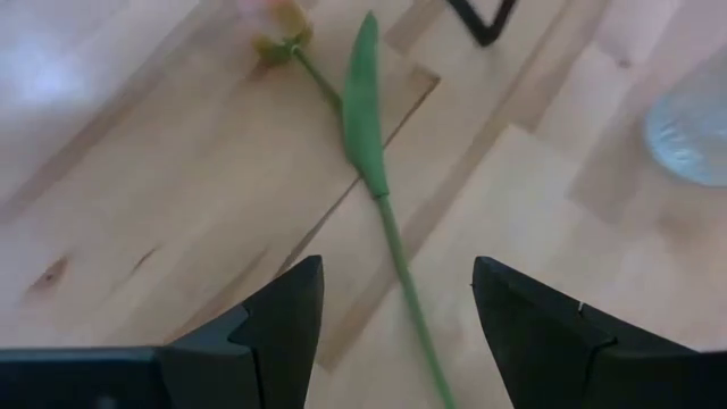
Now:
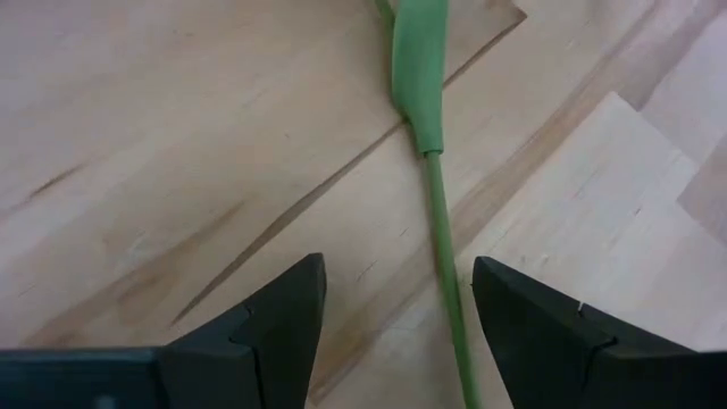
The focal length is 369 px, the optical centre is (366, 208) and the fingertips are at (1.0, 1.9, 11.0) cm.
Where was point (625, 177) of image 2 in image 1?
[526, 184]
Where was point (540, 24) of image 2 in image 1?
[452, 83]
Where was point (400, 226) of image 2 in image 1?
[368, 251]
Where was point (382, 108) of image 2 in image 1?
[345, 168]
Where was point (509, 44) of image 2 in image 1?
[431, 103]
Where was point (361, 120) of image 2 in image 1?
[333, 181]
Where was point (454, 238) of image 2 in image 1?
[406, 253]
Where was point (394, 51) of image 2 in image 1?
[345, 127]
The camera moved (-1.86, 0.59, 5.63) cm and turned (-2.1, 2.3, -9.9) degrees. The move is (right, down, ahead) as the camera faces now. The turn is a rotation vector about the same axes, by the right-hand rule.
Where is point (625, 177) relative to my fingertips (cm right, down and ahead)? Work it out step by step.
Match in image 1: (526, 184)
Lens distortion: small
With the camera's turn undone = (526, 184) rotated by (2.1, -2.3, 9.9) degrees = (512, 197)
Parallax in x = 512 - 625 = -113 px
Pixels from centre = 512 - 366 = 146 px
Depth = (focal length · move right - pixels from centre · move ahead) / parallax = (369 · (-1.86) - 146 · 5.63) / (-113) = (-686.34 - 821.98) / (-113) = -1508.32 / (-113) = 13.3 cm
Right of the camera = (x - centre x) · depth / focal length = (625 - 366) · 13.3 / 369 = 9.3 cm
Down from the camera = (y - centre y) · depth / focal length = (177 - 208) · 13.3 / 369 = -1.1 cm
Offset = (right, down, depth) - fingertips = (9.3, -1.1, 13.3) - (1.0, 1.9, 11.0) = (8.3, -3.0, 2.3) cm
Would the fingertips close on that exact spot? no
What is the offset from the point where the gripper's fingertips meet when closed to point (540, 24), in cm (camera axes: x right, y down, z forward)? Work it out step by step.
Match in image 1: (452, 83)
Lens distortion: small
With the camera's turn undone = (452, 83) rotated by (2.1, -2.3, 9.9) degrees = (459, 85)
Parallax in x = 459 - 540 = -81 px
Pixels from centre = 459 - 366 = 93 px
Depth = (focal length · move right - pixels from centre · move ahead) / parallax = (369 · (-1.86) - 93 · 5.63) / (-81) = (-686.34 - 523.59) / (-81) = -1209.93 / (-81) = 14.9 cm
Right of the camera = (x - centre x) · depth / focal length = (540 - 366) · 14.9 / 369 = 7.0 cm
Down from the camera = (y - centre y) · depth / focal length = (24 - 208) · 14.9 / 369 = -7.4 cm
Offset = (right, down, depth) - fingertips = (7.0, -7.4, 14.9) - (1.0, 1.9, 11.0) = (6.0, -9.3, 3.9) cm
Would the fingertips close on that exact spot? no
